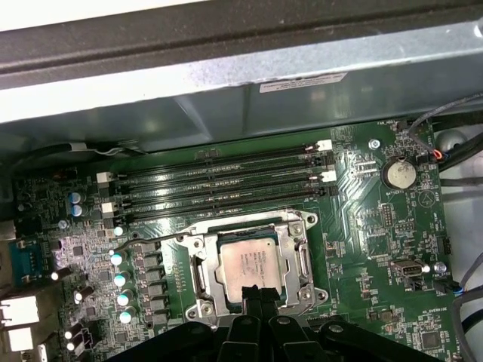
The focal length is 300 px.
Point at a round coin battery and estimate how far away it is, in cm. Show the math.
Pixel: (399, 173)
Opposite edges: (387, 186), (411, 162)
Size in pixels = √((411 - 387)² + (186 - 162)²) = 34 px
Physical size ≈ 2.3 cm
Distance from the camera = focal length × physical size / size in pixels = 300 × 2.3 / 34 = 20.3 cm
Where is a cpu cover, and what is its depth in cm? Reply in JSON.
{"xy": [301, 260], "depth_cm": 20.7}
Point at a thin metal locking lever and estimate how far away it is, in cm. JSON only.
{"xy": [162, 238], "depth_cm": 21.1}
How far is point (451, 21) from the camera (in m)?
0.063
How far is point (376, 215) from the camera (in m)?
0.212
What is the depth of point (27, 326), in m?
0.187
